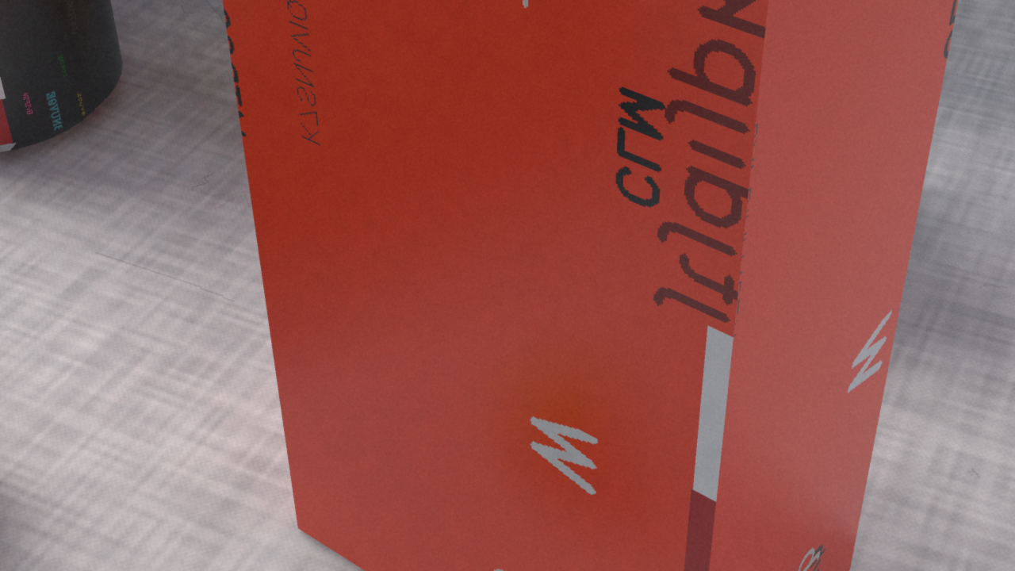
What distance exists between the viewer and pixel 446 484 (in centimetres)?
29.5

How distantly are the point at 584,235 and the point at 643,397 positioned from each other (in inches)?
1.14

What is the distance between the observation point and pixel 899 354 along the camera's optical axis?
38.6 centimetres

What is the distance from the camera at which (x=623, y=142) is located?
21.9cm

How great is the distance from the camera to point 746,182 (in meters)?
0.208

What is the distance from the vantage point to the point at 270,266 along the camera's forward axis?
294mm

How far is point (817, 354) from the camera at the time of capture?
0.258m

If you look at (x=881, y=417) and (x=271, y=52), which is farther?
(x=881, y=417)

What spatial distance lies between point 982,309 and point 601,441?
7.00 inches

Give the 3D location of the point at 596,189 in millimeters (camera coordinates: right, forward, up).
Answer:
(13, 227, 14)

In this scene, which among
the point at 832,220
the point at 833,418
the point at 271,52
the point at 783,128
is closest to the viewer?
the point at 783,128

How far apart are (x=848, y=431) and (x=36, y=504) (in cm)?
18.1

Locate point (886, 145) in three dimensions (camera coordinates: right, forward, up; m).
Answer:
(0.060, 0.246, 0.022)

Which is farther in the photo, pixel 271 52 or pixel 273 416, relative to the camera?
pixel 273 416

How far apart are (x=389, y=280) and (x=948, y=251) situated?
7.92 inches

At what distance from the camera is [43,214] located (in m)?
0.436

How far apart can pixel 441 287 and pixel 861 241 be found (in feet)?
0.229

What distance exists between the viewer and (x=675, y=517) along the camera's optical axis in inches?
10.05

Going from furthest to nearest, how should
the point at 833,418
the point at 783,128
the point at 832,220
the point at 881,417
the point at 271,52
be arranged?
1. the point at 881,417
2. the point at 833,418
3. the point at 271,52
4. the point at 832,220
5. the point at 783,128

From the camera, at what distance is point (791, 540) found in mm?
288

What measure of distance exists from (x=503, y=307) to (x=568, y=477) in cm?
3.4

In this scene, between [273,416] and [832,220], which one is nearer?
[832,220]

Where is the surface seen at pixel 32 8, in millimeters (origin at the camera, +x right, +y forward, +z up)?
(-132, 434, 77)
